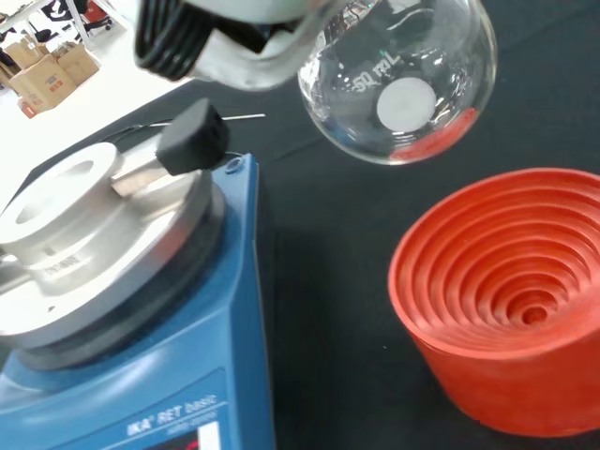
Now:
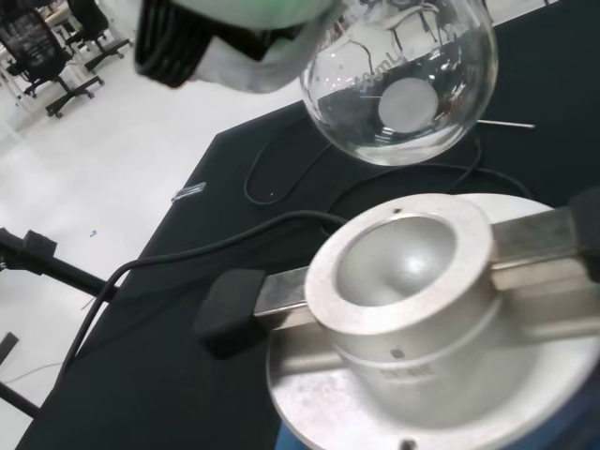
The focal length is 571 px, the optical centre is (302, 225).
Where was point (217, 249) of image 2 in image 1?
hidden
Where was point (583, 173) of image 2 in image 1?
[286, 141]
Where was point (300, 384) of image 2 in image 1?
[0, 300]
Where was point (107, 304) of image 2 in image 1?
out of view
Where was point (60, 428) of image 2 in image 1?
out of view
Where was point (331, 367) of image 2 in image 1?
[23, 282]
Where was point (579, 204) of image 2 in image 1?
[167, 129]
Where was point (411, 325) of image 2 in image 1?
[48, 225]
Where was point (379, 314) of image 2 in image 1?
[31, 224]
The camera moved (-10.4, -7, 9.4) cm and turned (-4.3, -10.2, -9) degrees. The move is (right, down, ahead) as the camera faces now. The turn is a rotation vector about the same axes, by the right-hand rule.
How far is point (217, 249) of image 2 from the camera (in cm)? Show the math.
Same point in image 1: hidden, so can't triangulate
Depth by eye ≈ 54.8 cm
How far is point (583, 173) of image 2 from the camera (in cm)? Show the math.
Same point in image 1: (286, 141)
Lens distortion: small
Corrected for the turn = (286, 141) rotated by (4.3, 10.2, 9) degrees = (406, 102)
Disparity in x = 406 - 583 = -177 px
Pixels from centre = 406 - 302 = 104 px
Depth = (focal length · move right - pixels from centre · move ahead) / disparity = (571 · (-10.4) - 104 · 9.4) / (-177) = (-5938.4 - 977.6) / (-177) = -6916 / (-177) = 39.1 cm
